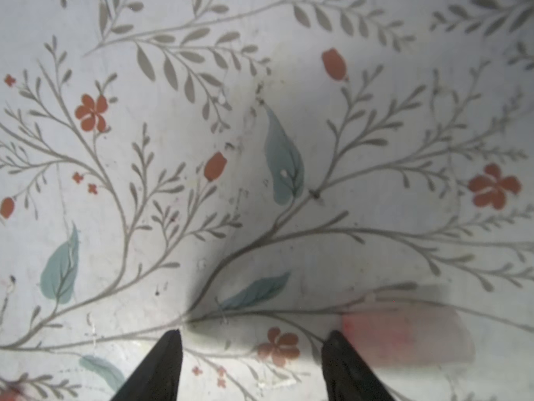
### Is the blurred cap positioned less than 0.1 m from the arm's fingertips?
yes

